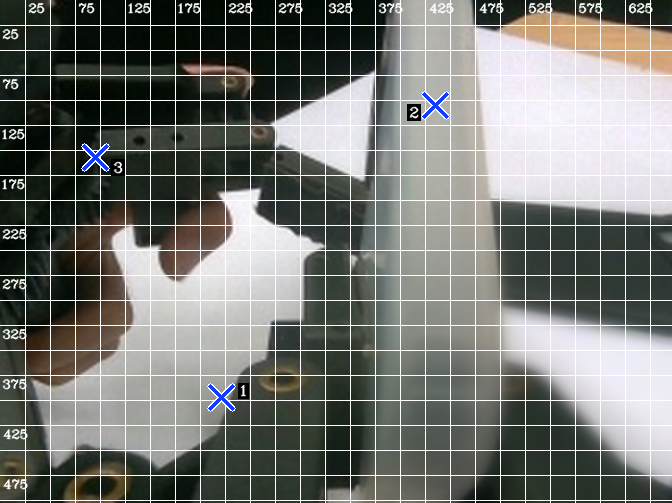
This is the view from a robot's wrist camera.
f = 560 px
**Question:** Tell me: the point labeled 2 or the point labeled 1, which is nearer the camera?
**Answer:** the point labeled 2

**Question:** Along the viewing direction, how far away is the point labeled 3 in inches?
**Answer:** around 5.8 inches

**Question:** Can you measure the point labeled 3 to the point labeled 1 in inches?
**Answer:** around 7.0 inches

